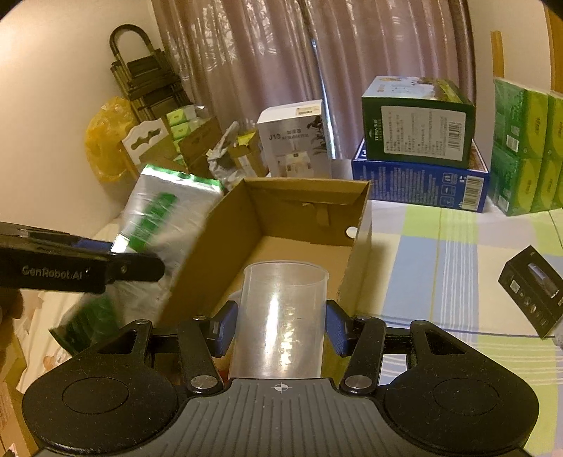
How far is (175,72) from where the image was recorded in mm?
1549

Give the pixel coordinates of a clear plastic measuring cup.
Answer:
[281,312]

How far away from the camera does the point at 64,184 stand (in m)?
1.09

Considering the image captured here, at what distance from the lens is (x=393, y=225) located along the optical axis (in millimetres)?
454

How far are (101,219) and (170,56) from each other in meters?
1.28

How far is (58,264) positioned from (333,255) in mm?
390

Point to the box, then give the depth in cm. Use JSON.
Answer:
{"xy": [302, 218], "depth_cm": 43.6}

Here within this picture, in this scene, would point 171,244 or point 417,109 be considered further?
point 417,109

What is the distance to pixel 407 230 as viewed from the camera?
43.6 centimetres

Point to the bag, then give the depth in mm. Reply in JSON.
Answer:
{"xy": [165, 225], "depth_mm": 189}

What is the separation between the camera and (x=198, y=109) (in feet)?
4.17

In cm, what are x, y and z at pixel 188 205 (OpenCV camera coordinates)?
(-7.5, -3.0, 20.4)

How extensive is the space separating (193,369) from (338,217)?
367mm

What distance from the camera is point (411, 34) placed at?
0.87m

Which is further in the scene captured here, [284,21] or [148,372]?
[284,21]

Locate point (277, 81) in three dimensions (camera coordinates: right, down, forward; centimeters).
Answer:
(-1.6, -96.4, 135.9)

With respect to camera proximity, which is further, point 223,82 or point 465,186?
point 223,82

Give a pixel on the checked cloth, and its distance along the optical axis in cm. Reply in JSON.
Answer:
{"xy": [454, 260], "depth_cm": 36.1}

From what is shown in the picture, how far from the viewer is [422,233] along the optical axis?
0.42m

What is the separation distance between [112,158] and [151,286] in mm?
1402

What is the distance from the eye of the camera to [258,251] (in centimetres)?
48.0
